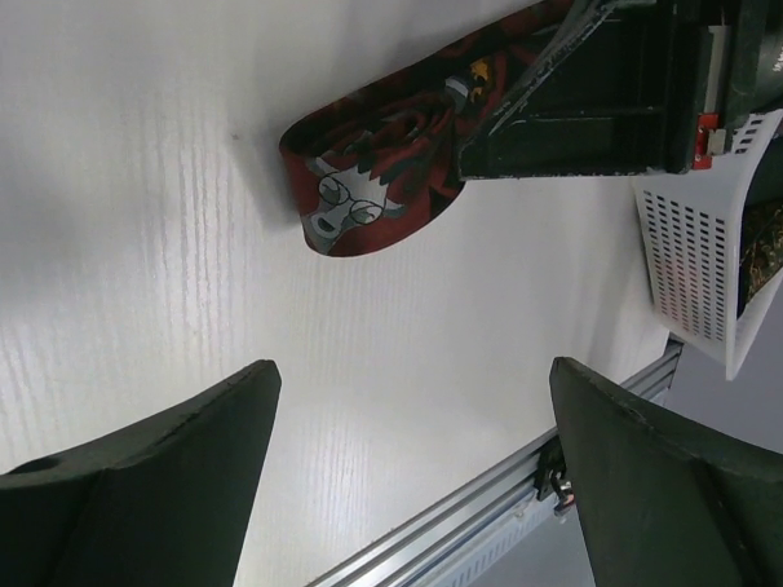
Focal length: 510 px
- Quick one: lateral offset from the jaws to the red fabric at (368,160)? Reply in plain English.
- Looks like 0.6 inches to the left.
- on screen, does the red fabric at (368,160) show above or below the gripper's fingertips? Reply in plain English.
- In the image, the red fabric at (368,160) is above the gripper's fingertips.
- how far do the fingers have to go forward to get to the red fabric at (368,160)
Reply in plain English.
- Roughly 3.3 inches.
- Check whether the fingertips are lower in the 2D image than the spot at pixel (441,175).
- Yes.
